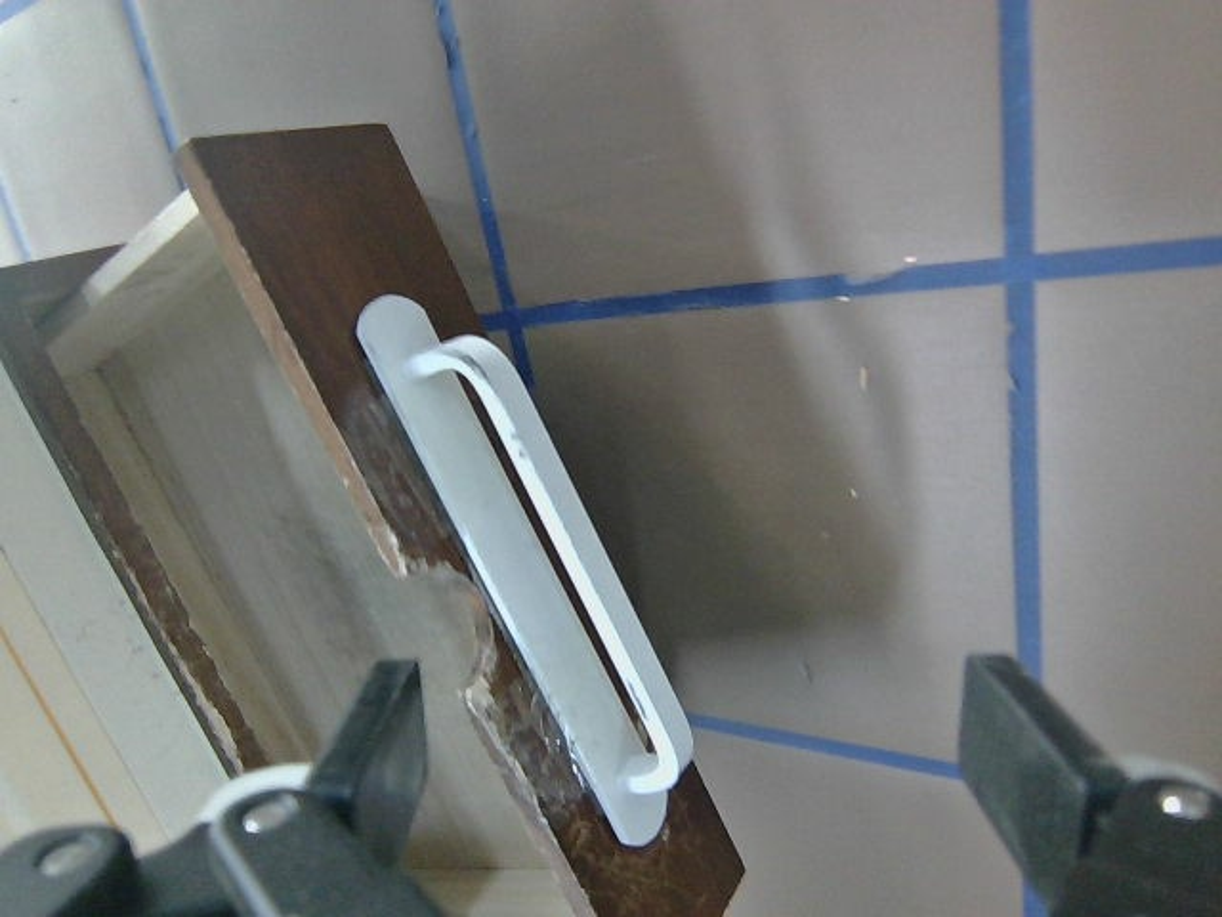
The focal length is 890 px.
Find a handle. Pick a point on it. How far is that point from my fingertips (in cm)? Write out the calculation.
Where the fingertips would meet: pixel (690, 672), depth ≈ 15.9 cm
Handle: pixel (417, 367), depth ≈ 27.4 cm
Forward = object depth − fingertip depth = 27.4 − 15.9 = 11.5 cm
Right of the fingertips ≈ -7.5 cm
Down from the fingertips ≈ -6.5 cm
Straight-line distance = √(forward² + right² + down²) = √(11.5² + (-7.5)² + (-6.5)²) = 15.2 cm
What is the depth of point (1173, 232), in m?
0.289
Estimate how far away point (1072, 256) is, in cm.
30.7
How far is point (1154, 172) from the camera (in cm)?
28.5
